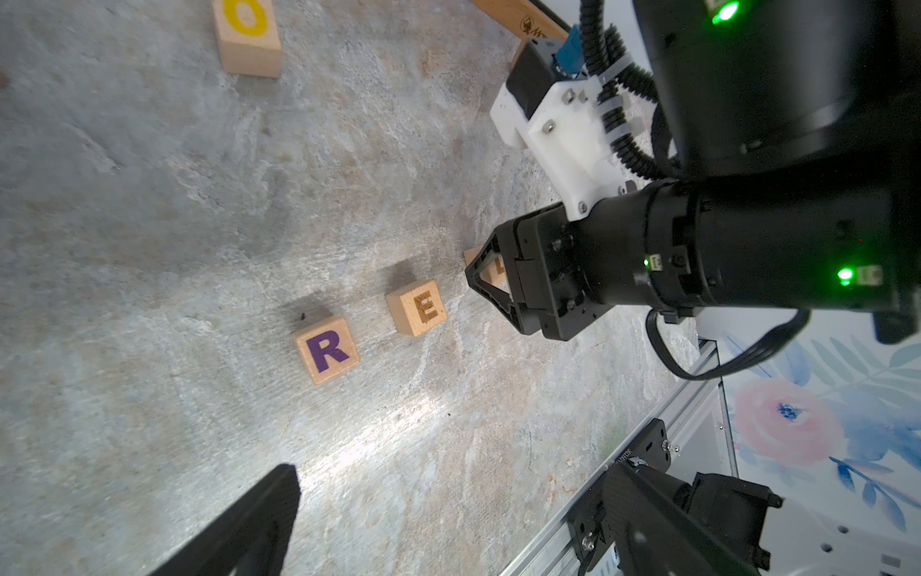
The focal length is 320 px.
remaining TCP advance to the wooden block located at (324, 341)? Use a full sentence.
=> Counting only the direction the gripper points, the wooden block located at (324, 341) is ahead of the jaw tips by 98 mm.
For alignment with the light-wood letter block located at (414, 303), is a left correction of the hand required? (Y/N)
=> Y.
To grab the wooden block located at (324, 341), do I steer left or right? Use a full sentence.
=> With the gripper as reference, the wooden block located at (324, 341) sits to the left.
